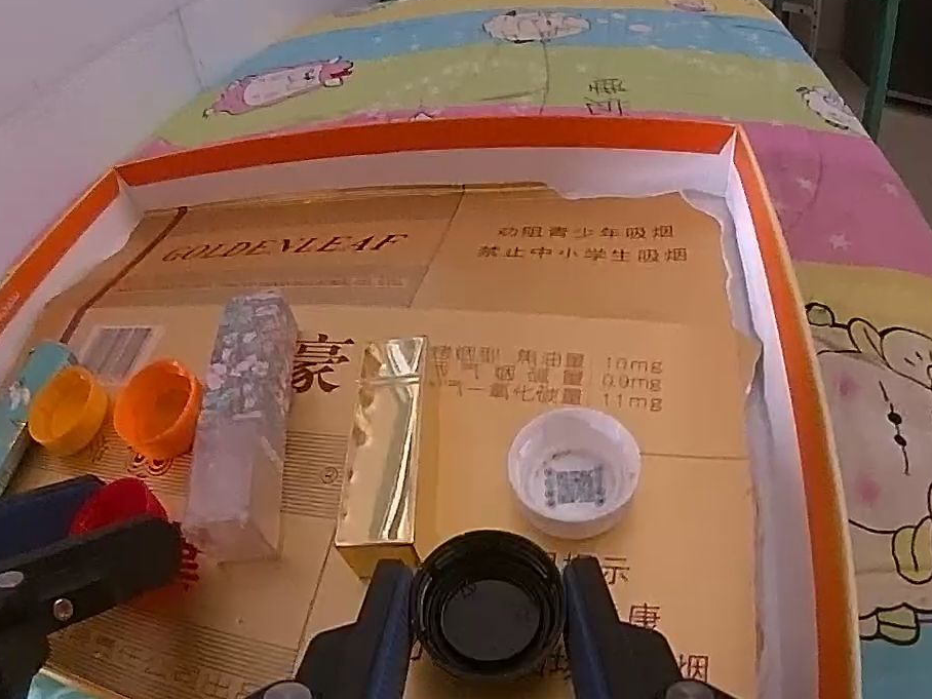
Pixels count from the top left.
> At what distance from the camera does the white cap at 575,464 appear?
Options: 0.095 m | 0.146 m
0.146 m
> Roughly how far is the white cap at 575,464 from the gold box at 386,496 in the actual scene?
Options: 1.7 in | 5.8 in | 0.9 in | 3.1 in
1.7 in
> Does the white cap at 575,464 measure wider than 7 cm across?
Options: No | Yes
No
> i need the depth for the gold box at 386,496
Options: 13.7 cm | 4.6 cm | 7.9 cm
13.7 cm
